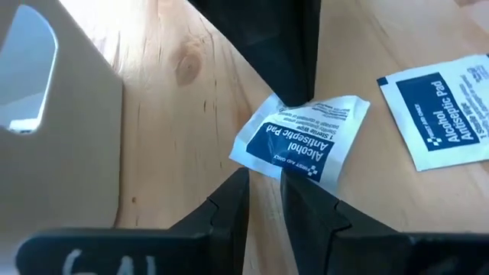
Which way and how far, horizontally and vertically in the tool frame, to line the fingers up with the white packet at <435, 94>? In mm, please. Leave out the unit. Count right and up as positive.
(76, 37)
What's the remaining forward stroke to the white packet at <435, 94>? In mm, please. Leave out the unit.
15
